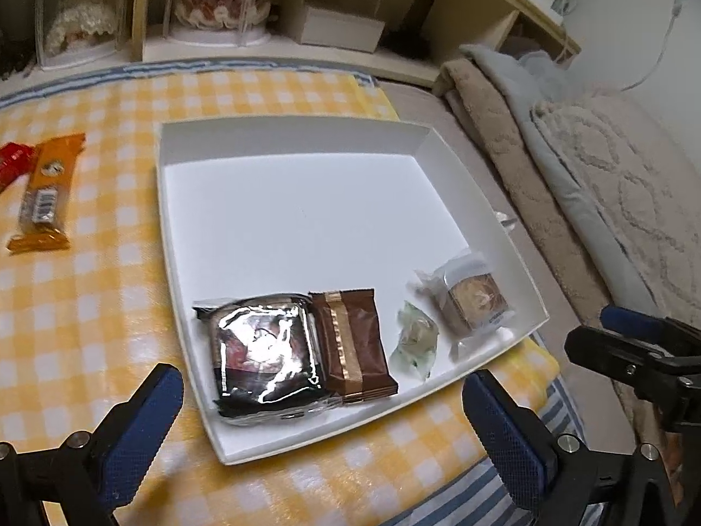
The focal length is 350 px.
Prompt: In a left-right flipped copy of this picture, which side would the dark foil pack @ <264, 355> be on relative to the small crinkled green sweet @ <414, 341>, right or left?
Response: right

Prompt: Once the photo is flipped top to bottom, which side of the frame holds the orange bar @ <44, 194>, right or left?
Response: left

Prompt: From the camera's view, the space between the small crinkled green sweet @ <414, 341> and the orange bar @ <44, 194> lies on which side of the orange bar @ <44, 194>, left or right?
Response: right

